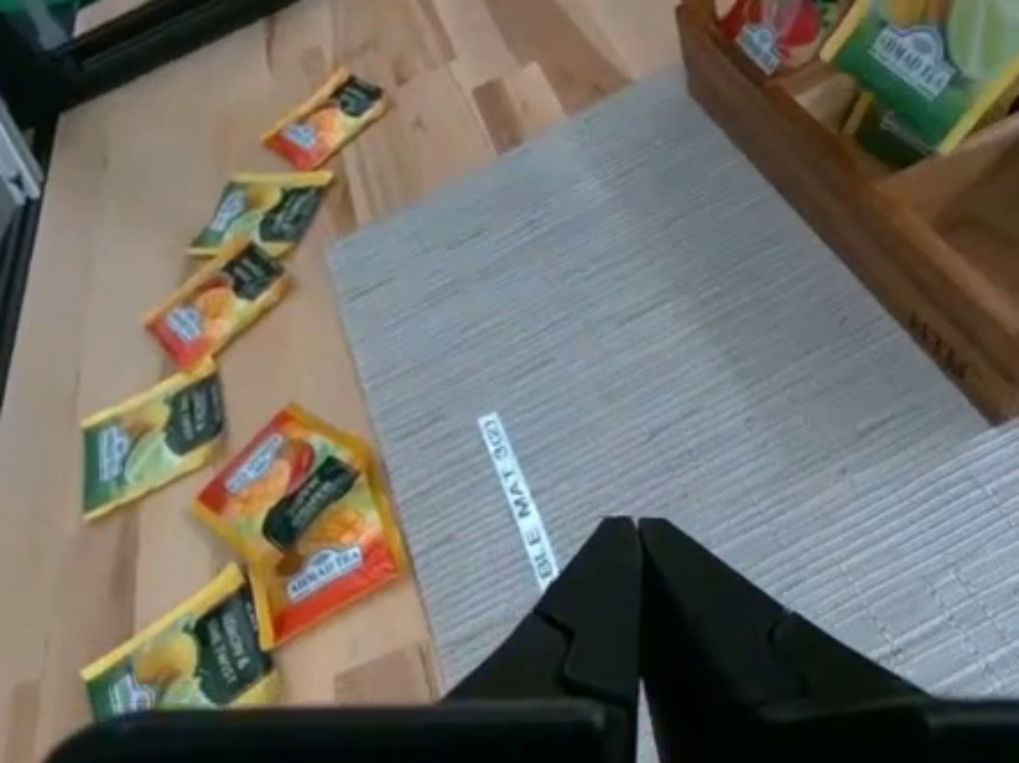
Q1. Which way should the camera pan to push the yellow-green packet at (153, 438) further from the centre of the view, right or left? Format: JSON
A1. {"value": "right"}

Q2. If this picture were rotated 90 degrees clockwise, which of the green lime packet at (934, 54) or the yellow-green packet at (153, 438) would be further left? Format: JSON
A2. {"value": "the yellow-green packet"}

Q3. Copying the photo's arrangement of the green lime packet at (934, 54) and the yellow-green packet at (153, 438) onto a shelf, which side would the yellow-green packet at (153, 438) occupy, right or left? Format: JSON
A3. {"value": "left"}

Q4. From the camera's view, which side of the green lime packet at (934, 54) faces away from the orange packet at (343, 107), right or left, so a sideways reach there won't hit the orange packet at (343, 107)? Format: JSON
A4. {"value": "right"}

Q5. For the orange packet at (343, 107) and the green lime packet at (934, 54) to be equally far from the camera by moving only the orange packet at (343, 107), should the orange packet at (343, 107) go away from the camera or toward the camera? Format: JSON
A5. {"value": "toward the camera"}

Q6. A curtain is raised over the photo from its bottom edge. Which of the yellow-green packet at (153, 438) or the green lime packet at (934, 54) gets covered first? Format: JSON
A6. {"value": "the yellow-green packet"}

